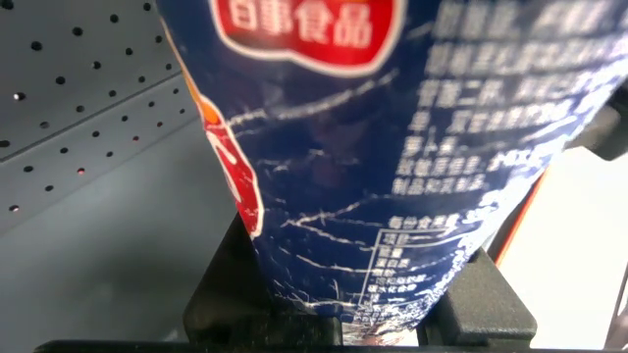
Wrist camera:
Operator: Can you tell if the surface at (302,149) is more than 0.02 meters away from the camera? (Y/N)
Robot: Y
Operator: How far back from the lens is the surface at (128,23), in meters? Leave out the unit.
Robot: 0.229
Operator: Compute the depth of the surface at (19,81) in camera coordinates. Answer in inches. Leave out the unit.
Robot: 7.9
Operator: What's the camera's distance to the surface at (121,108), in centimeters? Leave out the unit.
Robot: 26.1
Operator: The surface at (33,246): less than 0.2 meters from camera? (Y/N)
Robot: N
